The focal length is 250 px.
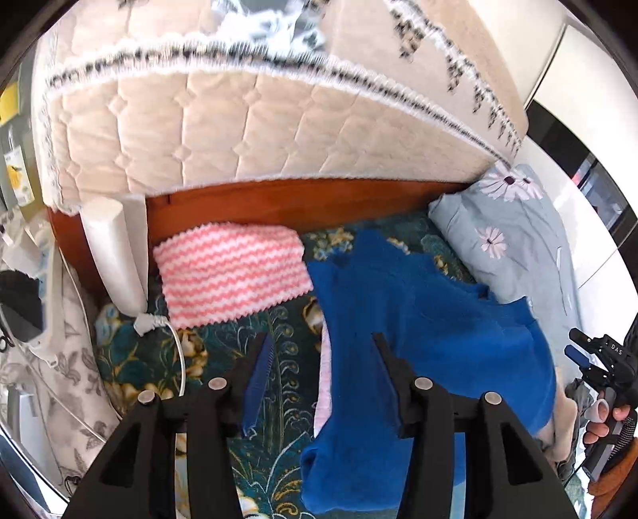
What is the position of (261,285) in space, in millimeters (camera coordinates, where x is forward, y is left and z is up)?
(338, 80, -15)

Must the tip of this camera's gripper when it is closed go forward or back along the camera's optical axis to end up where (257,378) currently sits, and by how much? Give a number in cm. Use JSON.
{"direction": "back", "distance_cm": 4.5}

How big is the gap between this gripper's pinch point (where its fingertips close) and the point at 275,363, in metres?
0.19

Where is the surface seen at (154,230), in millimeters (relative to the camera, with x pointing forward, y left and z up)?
(258, 209, 56)

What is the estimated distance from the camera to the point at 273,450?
227mm

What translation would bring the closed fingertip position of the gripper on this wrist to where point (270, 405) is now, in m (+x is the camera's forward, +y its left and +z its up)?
(0.128, 0.057, -0.121)

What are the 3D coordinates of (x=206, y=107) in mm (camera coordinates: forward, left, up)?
(164, 99, 148)

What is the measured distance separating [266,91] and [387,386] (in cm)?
24.6

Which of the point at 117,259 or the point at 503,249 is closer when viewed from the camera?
the point at 117,259

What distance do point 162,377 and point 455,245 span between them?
71.2 centimetres

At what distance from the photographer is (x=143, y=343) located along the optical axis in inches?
9.22

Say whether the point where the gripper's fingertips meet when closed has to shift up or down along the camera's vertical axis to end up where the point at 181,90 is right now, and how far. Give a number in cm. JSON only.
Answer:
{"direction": "up", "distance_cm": 18.8}

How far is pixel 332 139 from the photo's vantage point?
28.0 centimetres

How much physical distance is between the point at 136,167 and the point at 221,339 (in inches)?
8.76

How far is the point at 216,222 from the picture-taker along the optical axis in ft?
1.06

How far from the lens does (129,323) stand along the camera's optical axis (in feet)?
0.78

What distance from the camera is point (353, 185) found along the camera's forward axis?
1.362ft

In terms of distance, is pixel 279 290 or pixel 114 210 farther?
pixel 279 290

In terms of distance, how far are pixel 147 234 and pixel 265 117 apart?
7.85 inches

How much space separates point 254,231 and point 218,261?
70 mm

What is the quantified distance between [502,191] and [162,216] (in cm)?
88.6

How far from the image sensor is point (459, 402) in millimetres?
68

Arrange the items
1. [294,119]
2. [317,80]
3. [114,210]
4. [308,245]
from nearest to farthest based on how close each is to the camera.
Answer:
[114,210] → [317,80] → [294,119] → [308,245]

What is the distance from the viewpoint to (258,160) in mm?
255

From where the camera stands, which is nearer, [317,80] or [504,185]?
[317,80]

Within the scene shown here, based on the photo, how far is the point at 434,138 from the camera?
388mm

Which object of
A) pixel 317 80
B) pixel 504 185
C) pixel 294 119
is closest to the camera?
pixel 317 80
